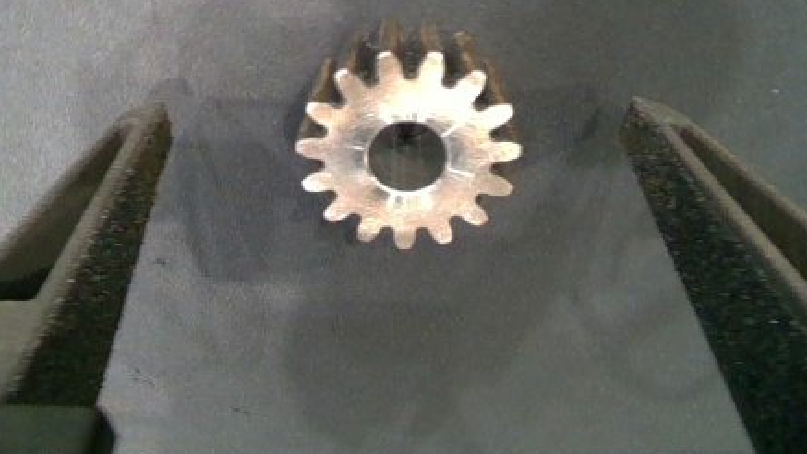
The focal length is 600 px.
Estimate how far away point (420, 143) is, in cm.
12.1
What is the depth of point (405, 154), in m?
0.12
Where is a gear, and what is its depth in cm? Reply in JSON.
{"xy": [409, 146], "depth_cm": 12.1}
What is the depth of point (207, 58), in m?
0.13
